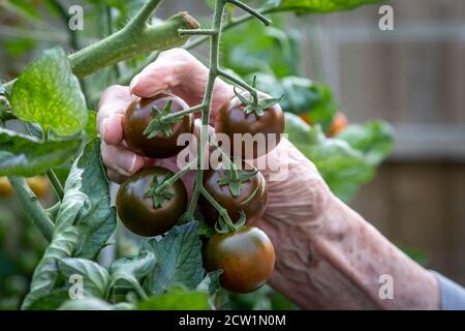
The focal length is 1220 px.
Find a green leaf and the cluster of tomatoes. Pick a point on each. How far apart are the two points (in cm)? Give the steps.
Green leaf: at (78, 221), depth ~ 70.6 cm
Cluster of tomatoes: at (219, 185), depth ~ 76.5 cm
Gap in the image plane ~ 8.4 cm
Depth gap = 76.5 - 70.6 = 5.9 cm
Total distance = sqrt(gap in the image plane**2 + depth gap**2) = sqrt(8.4**2 + 5.9**2) = 10.3 cm
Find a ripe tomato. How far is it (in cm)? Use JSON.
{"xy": [241, 259], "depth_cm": 74.6}
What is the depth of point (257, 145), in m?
0.758
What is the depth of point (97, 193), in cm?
73.7
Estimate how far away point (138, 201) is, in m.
0.765
